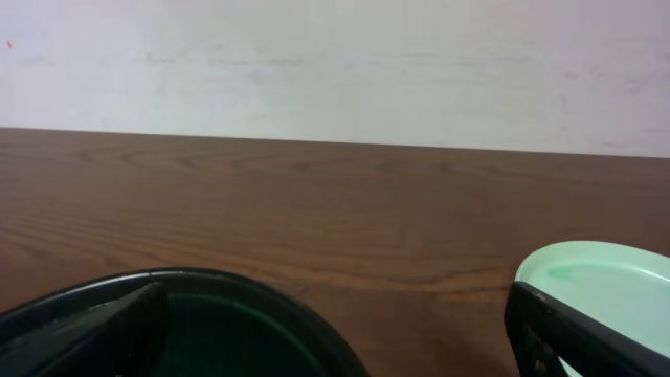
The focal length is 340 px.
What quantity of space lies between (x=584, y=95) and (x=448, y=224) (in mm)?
331

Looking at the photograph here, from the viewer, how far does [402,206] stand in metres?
0.43

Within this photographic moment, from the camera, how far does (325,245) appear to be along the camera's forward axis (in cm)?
37.3

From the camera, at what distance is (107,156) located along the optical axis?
1.888 feet

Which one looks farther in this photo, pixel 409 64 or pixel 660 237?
pixel 409 64

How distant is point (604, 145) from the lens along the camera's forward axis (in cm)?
54.8

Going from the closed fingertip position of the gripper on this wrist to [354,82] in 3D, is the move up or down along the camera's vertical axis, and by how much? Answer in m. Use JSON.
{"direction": "up", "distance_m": 0.206}

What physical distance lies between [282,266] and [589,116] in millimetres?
529

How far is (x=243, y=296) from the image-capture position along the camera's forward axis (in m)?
0.30

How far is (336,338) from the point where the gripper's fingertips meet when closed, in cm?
18.6

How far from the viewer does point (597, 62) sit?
0.49m

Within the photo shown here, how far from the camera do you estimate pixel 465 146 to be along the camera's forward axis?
1.903ft

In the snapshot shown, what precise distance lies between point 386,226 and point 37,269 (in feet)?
1.23

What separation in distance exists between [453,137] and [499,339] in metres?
0.37

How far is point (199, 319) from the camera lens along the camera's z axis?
0.29 m

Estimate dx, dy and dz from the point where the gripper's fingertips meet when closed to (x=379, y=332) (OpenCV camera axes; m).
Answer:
(0.040, 0.085, 0.185)

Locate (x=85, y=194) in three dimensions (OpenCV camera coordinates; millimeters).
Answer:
(-346, 10, 472)

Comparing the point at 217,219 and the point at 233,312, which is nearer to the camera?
the point at 233,312

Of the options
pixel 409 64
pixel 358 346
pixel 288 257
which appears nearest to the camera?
pixel 358 346

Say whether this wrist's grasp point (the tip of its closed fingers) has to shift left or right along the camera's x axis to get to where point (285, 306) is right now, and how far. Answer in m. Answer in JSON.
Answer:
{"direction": "left", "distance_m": 0.039}

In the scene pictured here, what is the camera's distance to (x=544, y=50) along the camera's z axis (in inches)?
19.51

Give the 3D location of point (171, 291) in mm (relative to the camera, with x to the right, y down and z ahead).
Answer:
(-146, 95, 306)

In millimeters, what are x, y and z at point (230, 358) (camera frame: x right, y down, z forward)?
(-77, 131, 257)

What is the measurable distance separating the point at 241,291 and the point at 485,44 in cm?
47.8

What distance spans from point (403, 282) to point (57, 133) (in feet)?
2.40

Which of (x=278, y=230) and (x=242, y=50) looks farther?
(x=242, y=50)

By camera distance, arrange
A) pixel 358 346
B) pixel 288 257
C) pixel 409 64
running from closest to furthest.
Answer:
pixel 358 346
pixel 288 257
pixel 409 64
